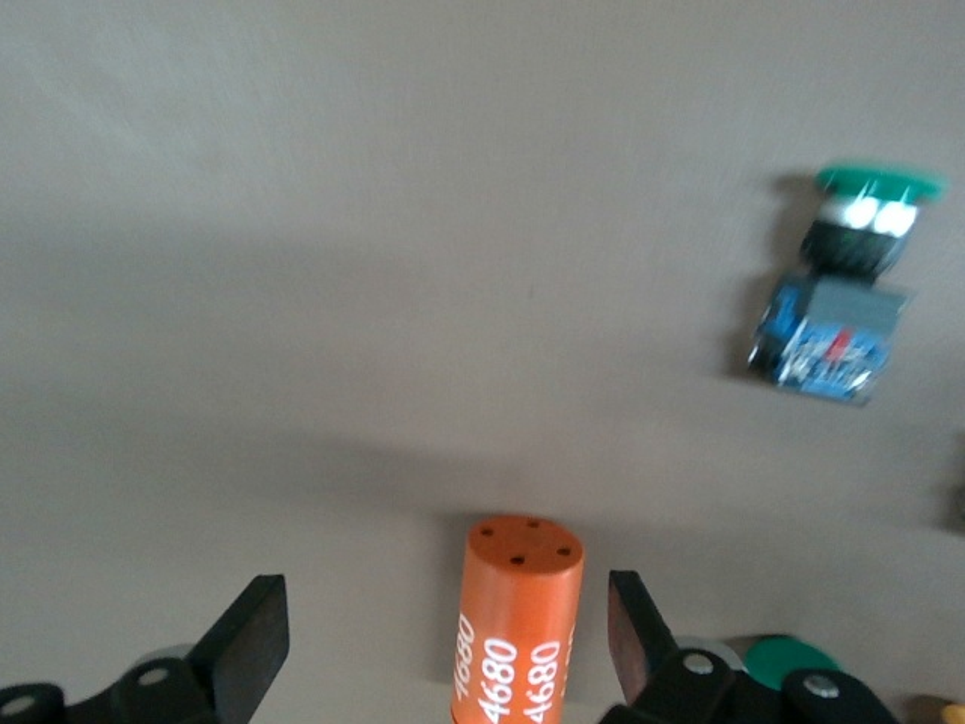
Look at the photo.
- The orange cylinder at pixel (523, 561): left or right of the hand?
- Right.
- How far should the end effector advance along its axis to be level with the orange cylinder at pixel (523, 561)?
- 4.4 cm.
